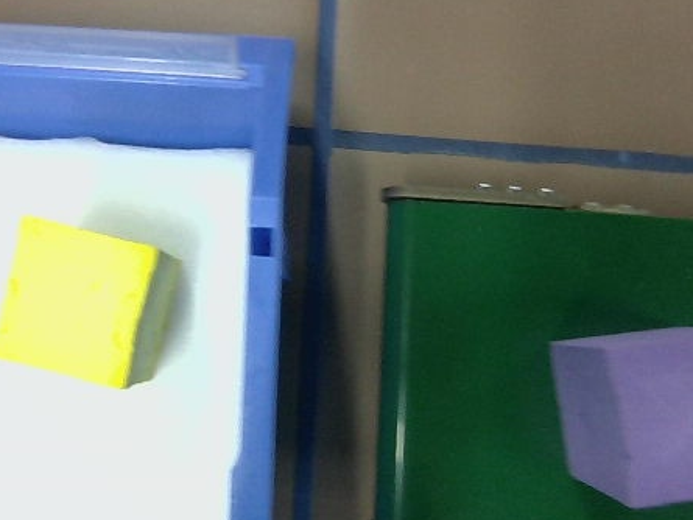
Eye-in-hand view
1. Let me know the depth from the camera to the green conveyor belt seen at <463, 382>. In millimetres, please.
I'd estimate 321 millimetres.
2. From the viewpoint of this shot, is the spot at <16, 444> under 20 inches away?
yes
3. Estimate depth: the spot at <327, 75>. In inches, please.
Close to 15.7 inches.
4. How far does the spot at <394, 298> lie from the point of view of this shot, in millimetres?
Roughly 326 millimetres.
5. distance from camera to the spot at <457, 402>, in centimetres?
Its depth is about 32.0 centimetres.
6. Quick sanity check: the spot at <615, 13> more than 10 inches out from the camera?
yes
